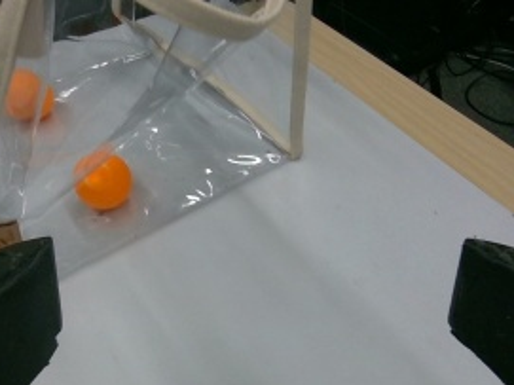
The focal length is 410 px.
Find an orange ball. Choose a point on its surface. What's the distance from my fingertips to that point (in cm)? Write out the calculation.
Where the fingertips would meet: at (251, 251), depth ≈ 11.2 cm
Orange ball: at (103, 184), depth ≈ 28.4 cm
Ahead = object depth - fingertip depth = 28.4 - 11.2 = 17.2 cm
Right of the fingertips ≈ -8.9 cm
Down from the fingertips ≈ -3.5 cm
Straight-line distance = √(ahead² + right² + down²) = √(17.2² + (-8.9)² + (-3.5)²) = 19.7 cm
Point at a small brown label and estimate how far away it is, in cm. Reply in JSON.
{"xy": [2, 234], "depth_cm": 23.2}
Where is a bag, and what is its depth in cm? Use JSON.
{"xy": [95, 110], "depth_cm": 36.9}
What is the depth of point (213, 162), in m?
0.334
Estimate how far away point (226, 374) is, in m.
0.235
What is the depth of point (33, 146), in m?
0.336
